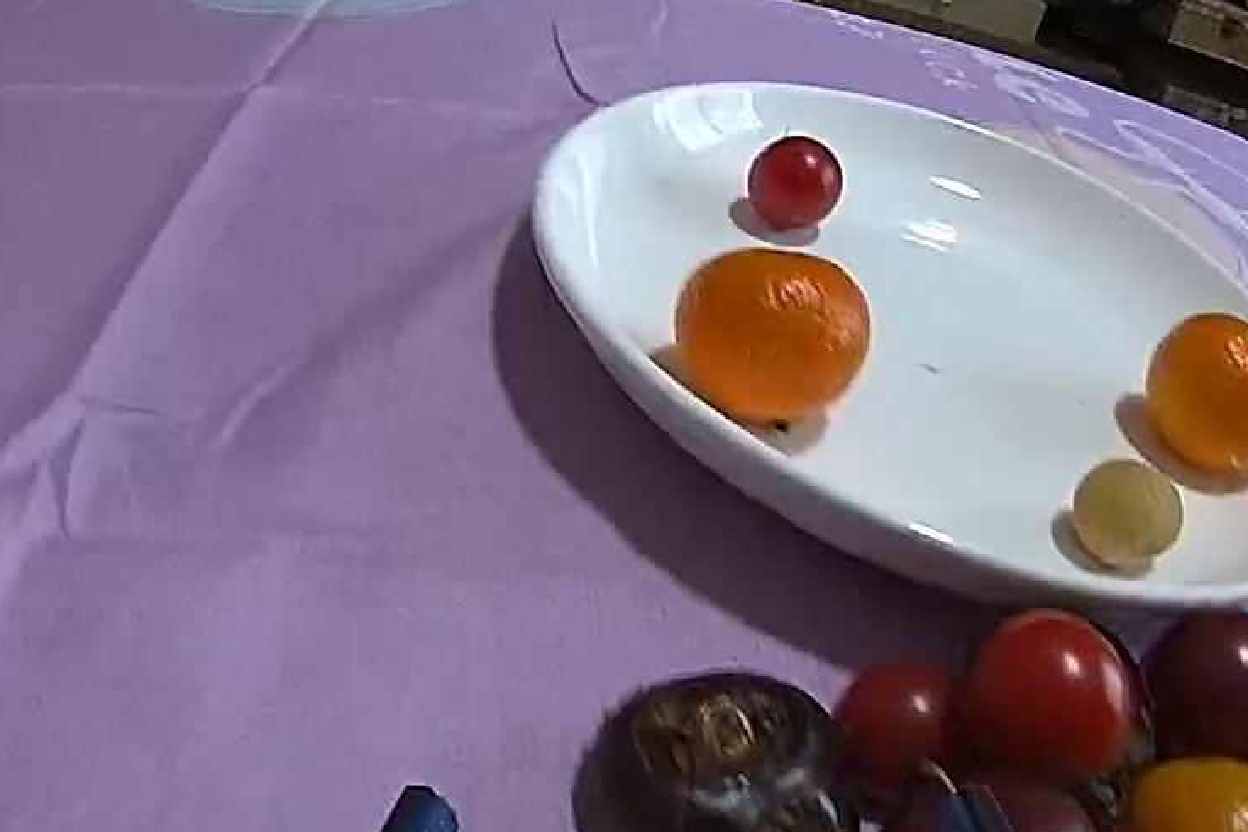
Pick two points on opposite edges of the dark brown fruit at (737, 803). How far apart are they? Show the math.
Actual size ≈ 4.0 cm
Edge pixels: (607, 801), (850, 805)
Size in the image = sqrt((850 - 607)^2 + (805 - 801)^2) = 243 px
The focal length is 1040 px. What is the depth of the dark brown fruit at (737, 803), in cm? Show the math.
Distance = focal length * actual size / size in the image = 1040 * 4.0 / 243 = 17.1 cm
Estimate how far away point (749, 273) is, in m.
0.233
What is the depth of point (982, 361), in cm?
30.7
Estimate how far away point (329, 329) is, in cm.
26.0
